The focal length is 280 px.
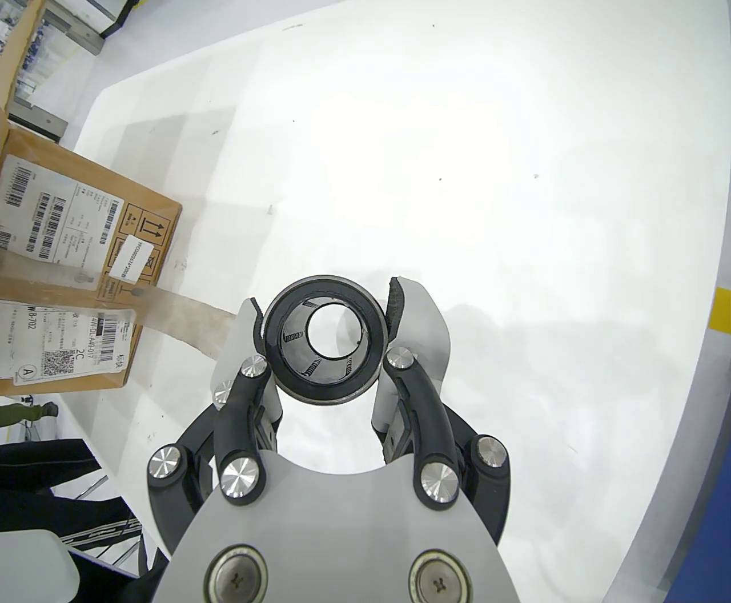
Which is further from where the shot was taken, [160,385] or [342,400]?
[160,385]

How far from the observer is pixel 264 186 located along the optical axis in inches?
10.30

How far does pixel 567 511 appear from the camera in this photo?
0.128m

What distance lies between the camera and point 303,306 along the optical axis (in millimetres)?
110

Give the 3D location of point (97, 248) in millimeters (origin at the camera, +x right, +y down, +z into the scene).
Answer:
(-260, -51, 272)

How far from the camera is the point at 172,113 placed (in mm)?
372

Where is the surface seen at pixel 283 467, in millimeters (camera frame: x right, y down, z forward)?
(-16, 40, 64)

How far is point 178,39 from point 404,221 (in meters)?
3.096

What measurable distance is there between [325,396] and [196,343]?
8.55 inches

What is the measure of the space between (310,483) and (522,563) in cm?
15.7

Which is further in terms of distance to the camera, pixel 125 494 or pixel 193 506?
pixel 125 494

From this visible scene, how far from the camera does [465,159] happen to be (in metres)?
0.178

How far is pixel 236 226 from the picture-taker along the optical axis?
0.270 metres

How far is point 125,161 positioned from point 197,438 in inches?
20.91

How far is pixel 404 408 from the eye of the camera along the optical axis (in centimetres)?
7.9

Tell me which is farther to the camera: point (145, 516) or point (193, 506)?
point (145, 516)

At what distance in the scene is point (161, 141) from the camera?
372 mm

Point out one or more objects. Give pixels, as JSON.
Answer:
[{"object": "black hollow bearing sleeve", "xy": [324, 348]}]
